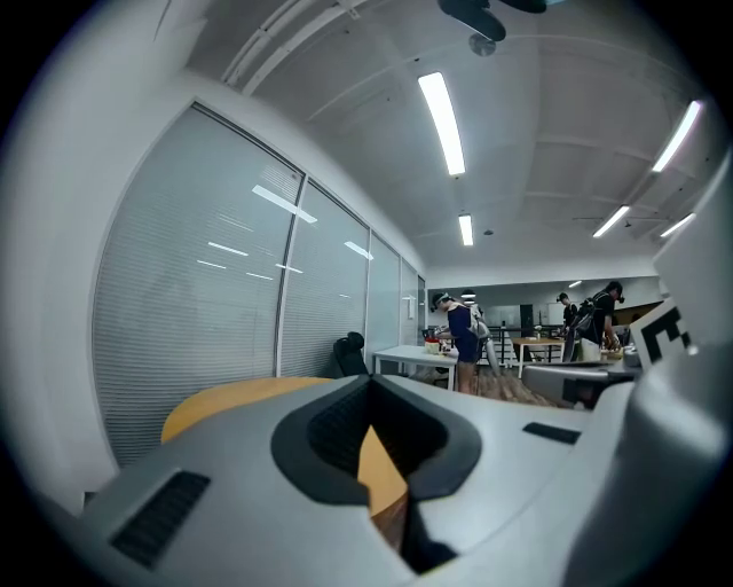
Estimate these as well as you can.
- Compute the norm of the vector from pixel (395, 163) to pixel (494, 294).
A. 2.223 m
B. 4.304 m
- B. 4.304 m
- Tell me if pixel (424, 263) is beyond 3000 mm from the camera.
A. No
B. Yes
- B. Yes
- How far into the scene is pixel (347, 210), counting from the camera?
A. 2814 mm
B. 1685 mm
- B. 1685 mm
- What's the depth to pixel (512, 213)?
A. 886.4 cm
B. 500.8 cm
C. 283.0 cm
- C. 283.0 cm
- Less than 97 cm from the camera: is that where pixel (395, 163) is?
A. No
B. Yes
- A. No
